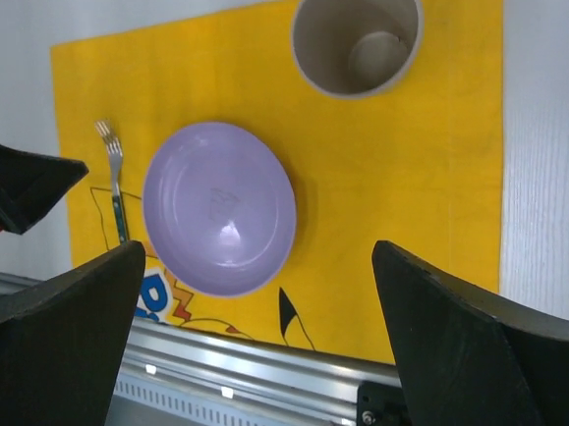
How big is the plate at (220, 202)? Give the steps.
Actual size ~ 19.7 cm
Edge pixels: (198, 124), (240, 294)
Size in pixels = sqrt((240 - 198)**2 + (294 - 124)**2) = 175 px
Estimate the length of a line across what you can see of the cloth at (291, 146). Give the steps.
Actual size ~ 38.0 cm
Edge pixels: (275, 2), (314, 348)
Size in pixels = sqrt((314 - 275)**2 + (348 - 2)**2) = 348 px
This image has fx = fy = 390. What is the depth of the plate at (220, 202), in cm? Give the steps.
Distance from the camera = focal length * actual size / size in pixels = 390 * 19.7 / 175 = 43.9 cm
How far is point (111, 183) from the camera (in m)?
0.52
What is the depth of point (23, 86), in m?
0.57
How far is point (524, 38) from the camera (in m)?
0.32
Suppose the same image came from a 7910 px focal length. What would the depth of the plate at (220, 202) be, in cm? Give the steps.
Distance from the camera = focal length * actual size / size in pixels = 7910 * 19.7 / 175 = 890.4 cm
